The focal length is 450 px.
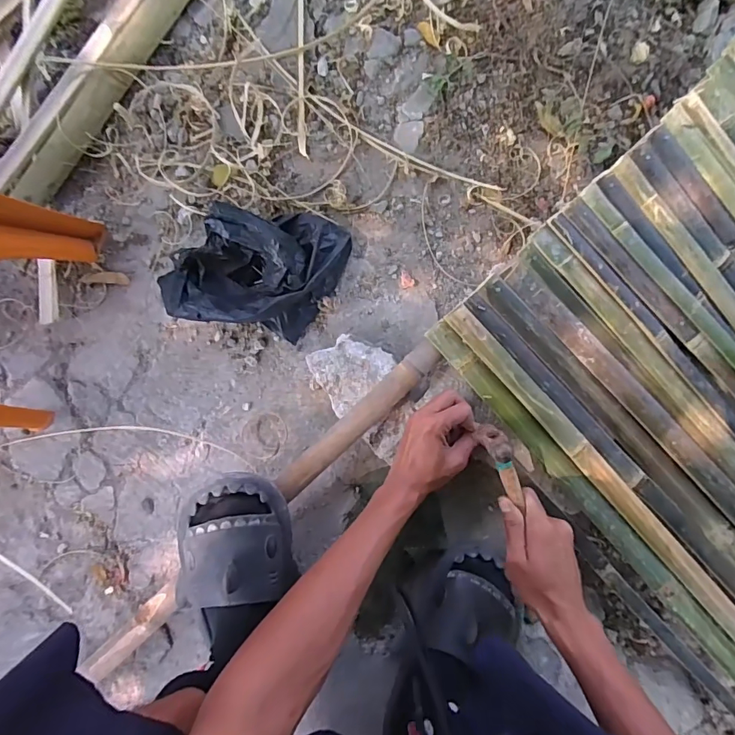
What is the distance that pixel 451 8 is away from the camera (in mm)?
641

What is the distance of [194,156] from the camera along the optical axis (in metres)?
0.656

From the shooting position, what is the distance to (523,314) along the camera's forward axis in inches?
22.24

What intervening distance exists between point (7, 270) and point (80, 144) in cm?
21.3

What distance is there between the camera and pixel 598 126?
64.3cm

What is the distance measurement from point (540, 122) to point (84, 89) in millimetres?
631

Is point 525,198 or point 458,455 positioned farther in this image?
point 525,198

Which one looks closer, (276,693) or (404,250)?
(276,693)

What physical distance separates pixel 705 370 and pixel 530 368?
0.750 feet

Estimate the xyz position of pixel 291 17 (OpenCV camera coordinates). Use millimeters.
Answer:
(-104, -482, 635)

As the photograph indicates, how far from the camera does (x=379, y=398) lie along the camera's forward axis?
0.582 m

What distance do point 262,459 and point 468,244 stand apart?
0.427 metres

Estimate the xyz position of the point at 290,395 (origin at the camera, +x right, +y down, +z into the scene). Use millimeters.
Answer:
(-109, 41, 650)

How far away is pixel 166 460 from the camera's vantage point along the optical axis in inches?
25.63

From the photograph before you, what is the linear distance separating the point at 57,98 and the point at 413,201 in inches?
20.15

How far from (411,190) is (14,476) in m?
0.710

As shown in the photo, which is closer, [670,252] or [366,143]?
[670,252]

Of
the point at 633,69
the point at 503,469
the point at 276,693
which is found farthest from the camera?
the point at 633,69

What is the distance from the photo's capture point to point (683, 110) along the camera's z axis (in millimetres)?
573

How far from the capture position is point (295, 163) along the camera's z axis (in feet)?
2.177

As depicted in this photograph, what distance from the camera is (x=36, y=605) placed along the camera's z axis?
65.5 cm

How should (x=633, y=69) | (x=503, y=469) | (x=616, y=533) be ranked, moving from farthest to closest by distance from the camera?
(x=633, y=69) > (x=616, y=533) > (x=503, y=469)

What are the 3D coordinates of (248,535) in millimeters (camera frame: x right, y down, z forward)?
(-135, 192, 521)
